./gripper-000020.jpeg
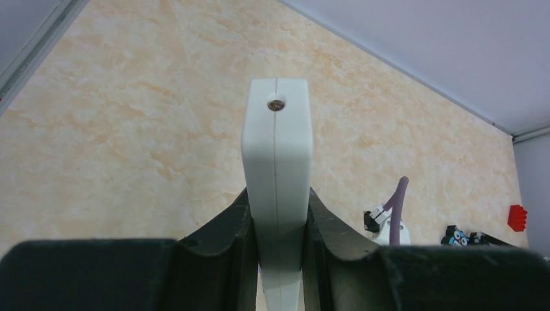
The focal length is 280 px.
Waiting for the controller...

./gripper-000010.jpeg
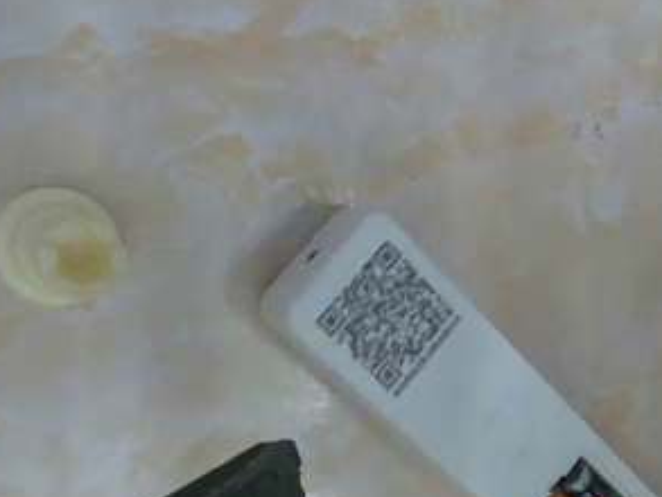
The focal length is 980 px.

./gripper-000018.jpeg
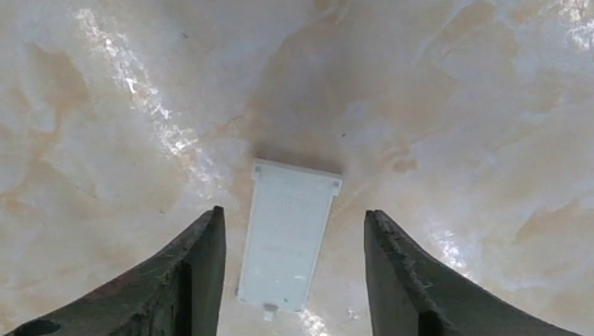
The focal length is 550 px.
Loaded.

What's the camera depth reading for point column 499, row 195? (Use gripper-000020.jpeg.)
The range from the camera to point column 499, row 195 is 73.7 cm.
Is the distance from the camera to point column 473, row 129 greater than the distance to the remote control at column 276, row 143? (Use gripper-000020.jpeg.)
yes
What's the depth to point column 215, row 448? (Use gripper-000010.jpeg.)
Point column 215, row 448 lies at roughly 23.9 cm from the camera.
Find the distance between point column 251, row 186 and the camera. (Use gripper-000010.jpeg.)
The camera depth at point column 251, row 186 is 23.8 cm.
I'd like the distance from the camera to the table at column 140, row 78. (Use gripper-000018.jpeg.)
Looking through the camera, the table at column 140, row 78 is about 15.1 cm away.
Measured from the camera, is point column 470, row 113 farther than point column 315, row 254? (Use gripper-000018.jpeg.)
no
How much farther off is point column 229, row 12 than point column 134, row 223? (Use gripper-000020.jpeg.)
Point column 229, row 12 is more remote from the camera than point column 134, row 223 by 18.2 cm.
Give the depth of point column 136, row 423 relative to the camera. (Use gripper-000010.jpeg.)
Relative to the camera, point column 136, row 423 sits at a depth of 23.2 cm.
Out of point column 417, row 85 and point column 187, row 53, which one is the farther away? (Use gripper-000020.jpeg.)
Out of point column 417, row 85 and point column 187, row 53, the one further from the camera is point column 417, row 85.
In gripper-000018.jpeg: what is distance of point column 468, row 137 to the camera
The camera depth at point column 468, row 137 is 15.1 cm.
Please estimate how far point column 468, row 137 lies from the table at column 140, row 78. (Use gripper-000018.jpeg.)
Measured point to point, point column 468, row 137 and the table at column 140, row 78 are 9.2 cm apart.
